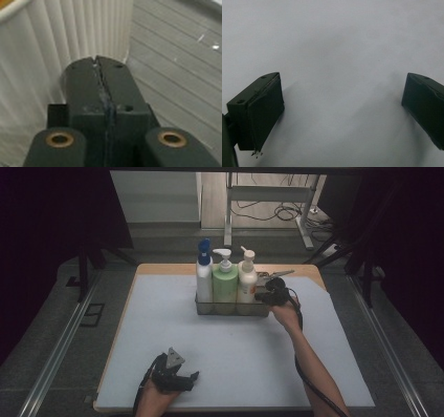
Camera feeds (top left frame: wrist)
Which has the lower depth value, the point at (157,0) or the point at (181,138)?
point at (181,138)
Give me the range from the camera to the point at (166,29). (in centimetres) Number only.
19.7
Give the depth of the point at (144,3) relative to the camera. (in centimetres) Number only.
20.5
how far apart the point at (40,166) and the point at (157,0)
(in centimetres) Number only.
16.3
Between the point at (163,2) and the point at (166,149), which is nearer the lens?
point at (166,149)
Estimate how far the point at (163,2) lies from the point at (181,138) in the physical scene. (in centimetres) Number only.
14.5
